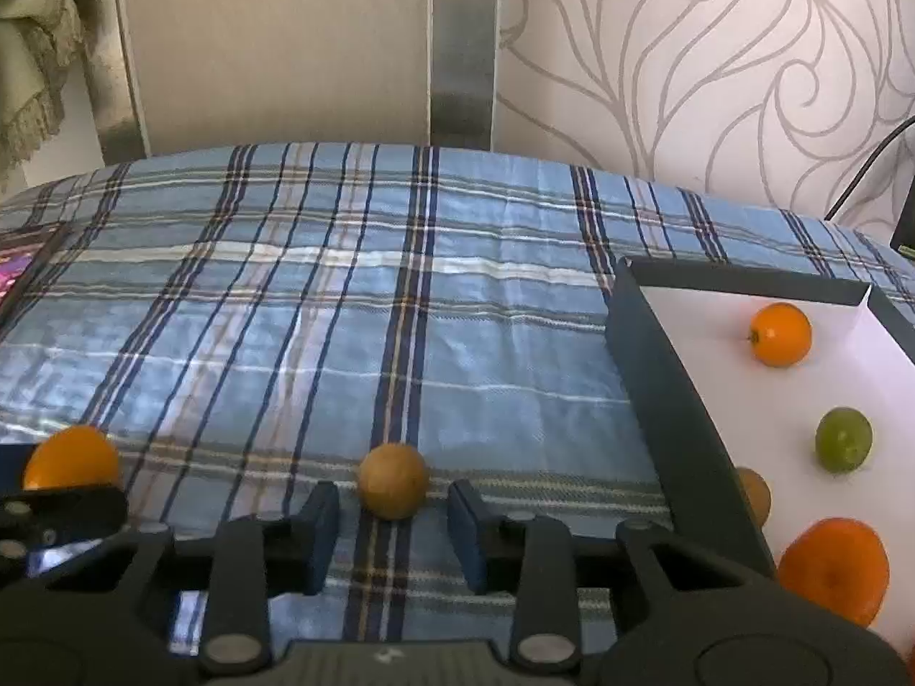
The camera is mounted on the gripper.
### Which horizontal direction in the frame leads the brown fruit at (392, 472) to the orange at (780, 329)?
right

### In this photo, which way must the orange at (780, 329) travel vertically to reach the brown fruit at (392, 472): up or down?
down

### Is the brown fruit at (392, 472) too wide for the robot's fingers, which open to 0.4 in?
yes

